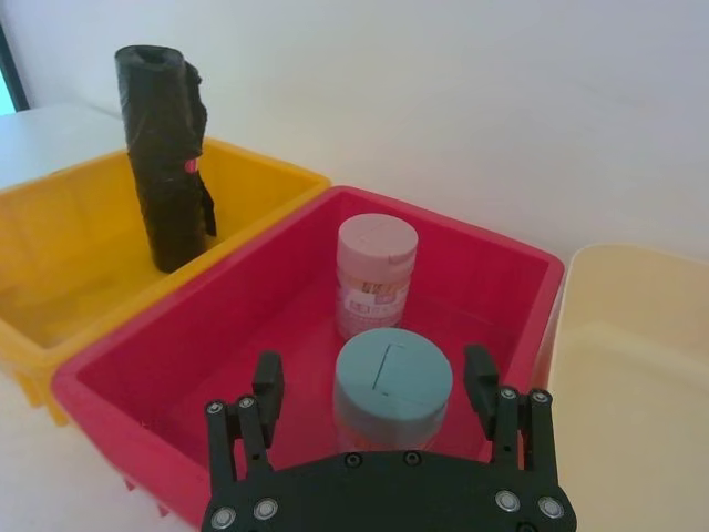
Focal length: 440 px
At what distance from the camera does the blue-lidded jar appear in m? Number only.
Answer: 0.177
